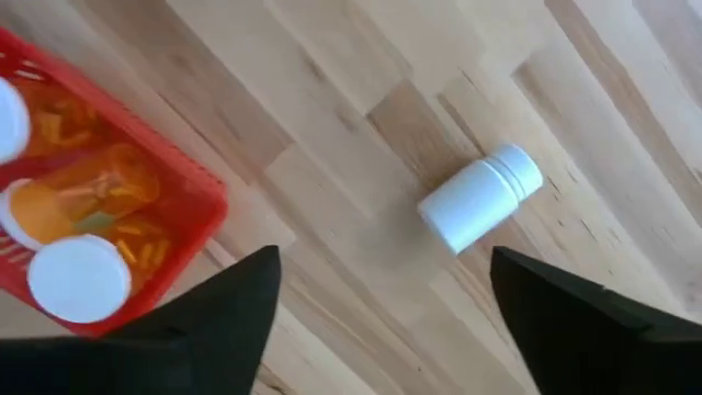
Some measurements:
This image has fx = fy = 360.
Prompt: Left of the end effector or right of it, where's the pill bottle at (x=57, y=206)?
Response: I'm going with left.

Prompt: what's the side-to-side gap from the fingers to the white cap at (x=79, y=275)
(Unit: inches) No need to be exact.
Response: Estimate: 6 in to the left.

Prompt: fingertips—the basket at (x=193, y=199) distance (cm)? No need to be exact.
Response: Something like 18 cm.

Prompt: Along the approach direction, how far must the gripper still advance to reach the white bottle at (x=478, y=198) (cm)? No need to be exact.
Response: Something like 10 cm.

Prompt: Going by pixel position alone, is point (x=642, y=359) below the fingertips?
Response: Yes.

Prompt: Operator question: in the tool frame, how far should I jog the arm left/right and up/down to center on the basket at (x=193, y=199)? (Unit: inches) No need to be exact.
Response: It's 5 in to the left and 1 in down in the gripper's frame.

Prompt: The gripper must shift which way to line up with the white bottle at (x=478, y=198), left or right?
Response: From what I can see, right.

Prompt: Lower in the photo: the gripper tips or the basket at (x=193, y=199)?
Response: The gripper tips are lower in the photo.

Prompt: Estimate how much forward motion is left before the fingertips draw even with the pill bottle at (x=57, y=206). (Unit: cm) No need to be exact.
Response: The pill bottle at (x=57, y=206) is 9 cm ahead.

